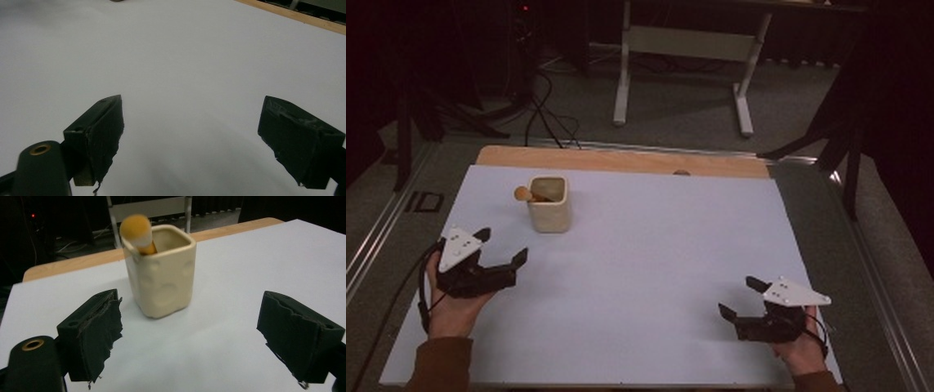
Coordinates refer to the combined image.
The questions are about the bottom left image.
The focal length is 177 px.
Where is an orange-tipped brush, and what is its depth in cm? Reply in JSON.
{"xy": [138, 230], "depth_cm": 15.5}
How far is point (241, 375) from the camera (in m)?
0.201
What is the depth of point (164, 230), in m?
0.259
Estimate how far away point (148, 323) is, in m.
0.259
